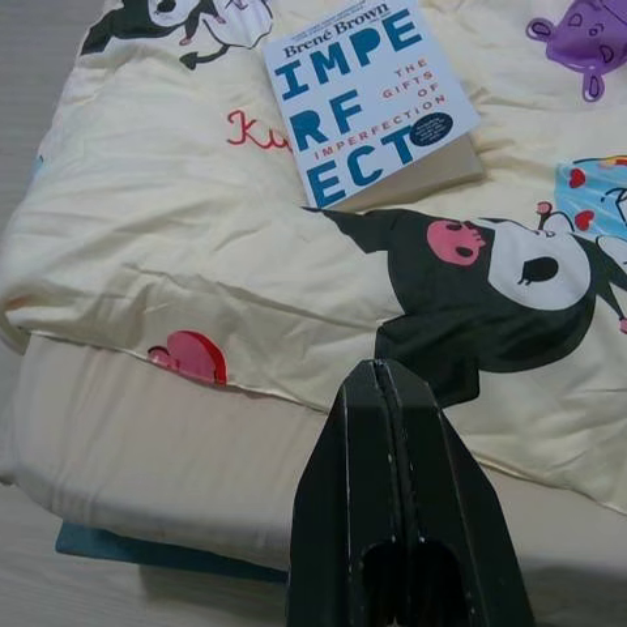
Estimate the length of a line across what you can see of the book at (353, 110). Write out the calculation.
True span ≈ 14.1 cm
Edges: (288, 132), (456, 78)
Span in the image = √((456 - 288)² + (132 - 78)²) = 176 px
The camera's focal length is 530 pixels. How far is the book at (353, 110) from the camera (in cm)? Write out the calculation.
Depth = focal length × true span / span in the image = 530 × 14.1 / 176 = 42.5 cm
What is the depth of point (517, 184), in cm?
40.2
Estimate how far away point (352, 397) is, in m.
0.089
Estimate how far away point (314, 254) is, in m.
0.351
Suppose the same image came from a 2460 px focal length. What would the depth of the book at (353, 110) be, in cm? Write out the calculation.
Depth = focal length × true span / span in the image = 2460 × 14.1 / 176 = 197.1 cm
